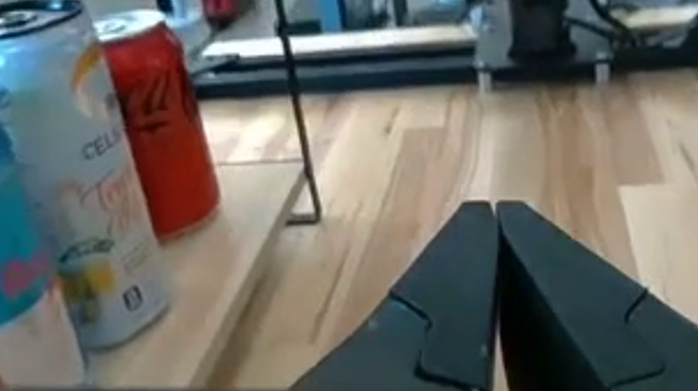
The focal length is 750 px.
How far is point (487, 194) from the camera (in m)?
0.522
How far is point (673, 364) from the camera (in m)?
0.060
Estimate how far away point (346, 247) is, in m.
0.484
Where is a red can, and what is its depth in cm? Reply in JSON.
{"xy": [139, 42], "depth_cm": 38.8}
